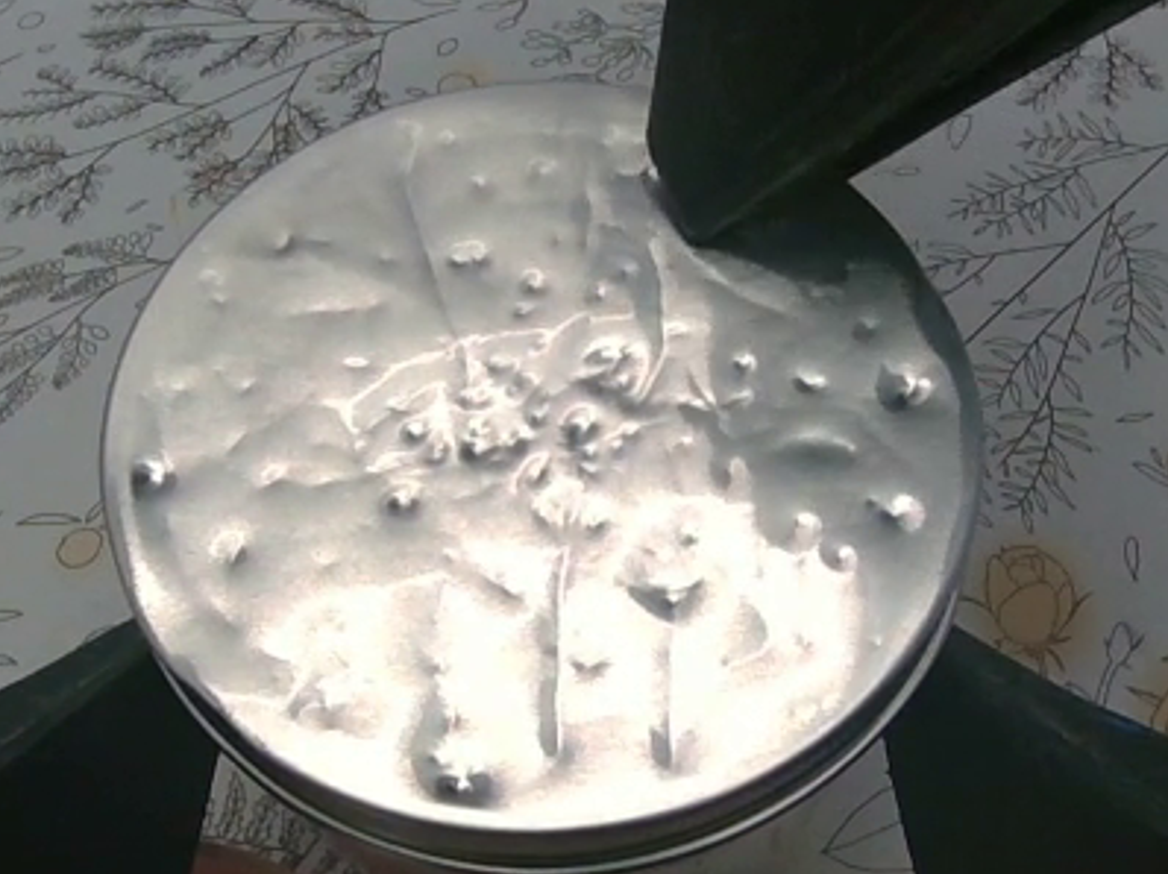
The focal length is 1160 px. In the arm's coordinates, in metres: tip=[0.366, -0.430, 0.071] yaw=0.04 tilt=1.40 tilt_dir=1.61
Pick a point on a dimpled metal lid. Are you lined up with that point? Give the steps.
Dimpled metal lid: pixel (544, 526)
Where the gripper would land, going straight down: (553, 630)
Gap right in the image: about -0.001 m
Gap up in the image: about -0.010 m (as if seen from straight overhead; perspective puts the point's pixel above the landing spot)
Image right, in the arm's axes = (cos(yaw), sin(yaw)) = (cos(0.04), sin(0.04)) = (0.999, 0.040)
Image up, in the arm's axes = (-sin(yaw), cos(yaw)) = (-0.040, 0.999)
Move = gap right * image right + gap up * image up = -0.001 * (0.999, 0.040) + (-0.010) * (-0.040, 0.999) = (-0.001, -0.010) m
Goal = tip + move = (0.366, -0.430) + (-0.001, -0.010) = (0.365, -0.440) m
Length of the move = sqrt((-0.001)^2 + (-0.010)^2) = 0.010 m
Lined up (within 0.02 m)? 0.010 < 0.02, so yes
